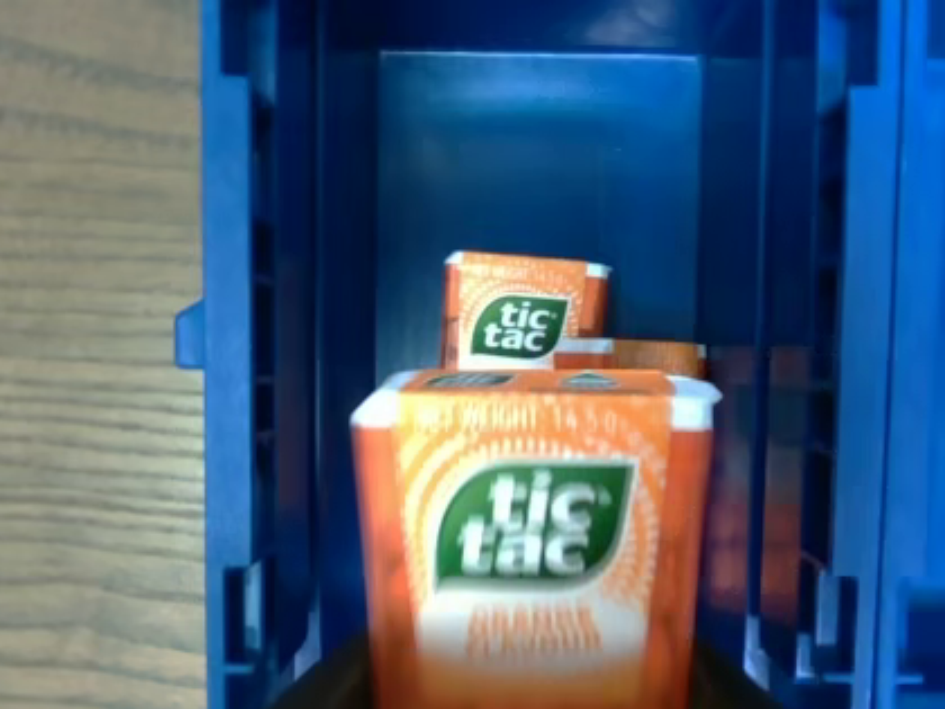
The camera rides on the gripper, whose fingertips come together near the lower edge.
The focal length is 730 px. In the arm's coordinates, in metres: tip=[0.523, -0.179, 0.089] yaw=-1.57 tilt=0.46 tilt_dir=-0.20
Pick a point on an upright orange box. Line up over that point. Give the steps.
Upright orange box: pixel (536, 541)
Going straight down, the gripper lands at: (517, 677)
Gap right in the image ≈ 0.002 m
Gap up in the image ≈ 0.022 m
Image right, in the arm's axes = (cos(yaw), sin(yaw)) = (cos(-1.57), sin(-1.57)) = (0.001, -1.000)
Image up, in the arm's axes = (-sin(yaw), cos(yaw)) = (1.000, 0.001)
Move = gap right × image right + gap up × image up = 0.002 × (0.001, -1.000) + 0.022 × (1.000, 0.001) = (0.022, -0.002) m
Target = tip + move = (0.523, -0.179) + (0.022, -0.002) = (0.545, -0.181) m
Length of the move = √(0.022² + (-0.002)²) = 0.022 m
Lined up before moving (within 0.02 m)? 0.022 ≥ 0.02, so no
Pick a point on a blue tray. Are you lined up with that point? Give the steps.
Blue tray: pixel (262, 338)
Going straight down, the gripper lands at: (517, 677)
Gap right in the image ≈ -0.038 m
Gap up in the image ≈ 0.046 m
Image right, in the arm's axes = (cos(yaw), sin(yaw)) = (cos(-1.57), sin(-1.57)) = (0.001, -1.000)
Image up, in the arm's axes = (-sin(yaw), cos(yaw)) = (1.000, 0.001)
Move = gap right × image right + gap up × image up = -0.038 × (0.001, -1.000) + 0.046 × (1.000, 0.001) = (0.046, 0.038) m
Target = tip + move = (0.523, -0.179) + (0.046, 0.038) = (0.569, -0.141) m
Length of the move = √(0.046² + 0.038²) = 0.060 m
Lined up (within 0.02 m)? 0.060 ≥ 0.02, so no
